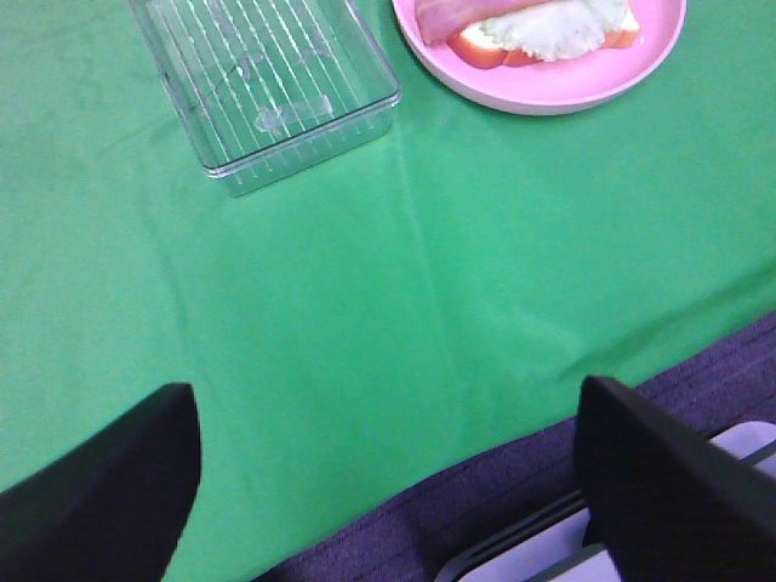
The left/right displacement of the plate at (546, 92) relative to the tool tip is 119 mm right.
In the wrist camera image, pointing straight at the plate at (546, 92) requires the gripper to move up.
